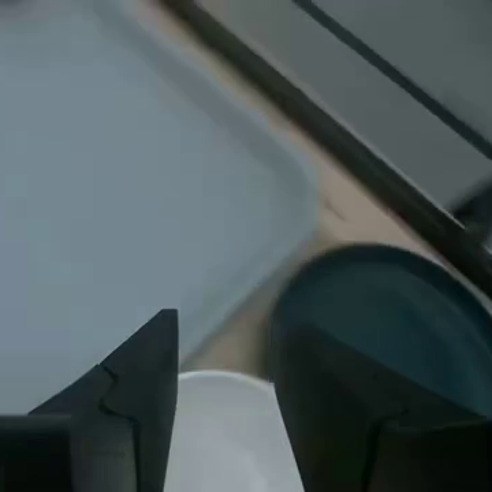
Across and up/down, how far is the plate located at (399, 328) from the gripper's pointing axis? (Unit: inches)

right by 5.9 / down by 4.5

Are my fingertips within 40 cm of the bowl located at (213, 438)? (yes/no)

Yes.

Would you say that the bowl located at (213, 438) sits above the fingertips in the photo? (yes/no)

No.

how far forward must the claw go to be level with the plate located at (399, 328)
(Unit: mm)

188

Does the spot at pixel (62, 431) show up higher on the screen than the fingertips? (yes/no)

No.

